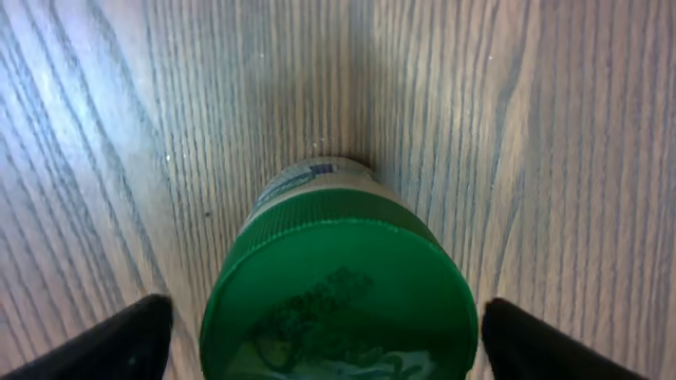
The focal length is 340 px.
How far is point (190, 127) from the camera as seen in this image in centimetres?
14.7

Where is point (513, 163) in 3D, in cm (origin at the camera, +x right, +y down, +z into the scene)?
(8.4, -1.2, 16.1)

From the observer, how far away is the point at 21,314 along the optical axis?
0.162m

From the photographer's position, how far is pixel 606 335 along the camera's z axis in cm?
19.0

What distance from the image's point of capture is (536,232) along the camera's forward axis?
0.171 meters

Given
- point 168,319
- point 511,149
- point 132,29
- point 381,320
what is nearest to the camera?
point 381,320

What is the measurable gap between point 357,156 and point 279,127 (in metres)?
0.037

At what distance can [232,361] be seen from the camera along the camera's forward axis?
71 millimetres

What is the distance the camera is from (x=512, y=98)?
15.3 cm

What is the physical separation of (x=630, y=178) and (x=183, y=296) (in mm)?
226

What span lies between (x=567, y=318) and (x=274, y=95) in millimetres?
193

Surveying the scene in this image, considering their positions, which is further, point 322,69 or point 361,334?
point 322,69

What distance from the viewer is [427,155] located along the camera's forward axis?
157 millimetres

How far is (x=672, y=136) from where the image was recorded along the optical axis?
0.163 m

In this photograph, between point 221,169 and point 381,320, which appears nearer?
point 381,320

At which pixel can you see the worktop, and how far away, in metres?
[528,127], 0.157 metres

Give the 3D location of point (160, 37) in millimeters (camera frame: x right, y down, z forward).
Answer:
(-71, -61, 138)

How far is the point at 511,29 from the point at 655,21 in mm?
65
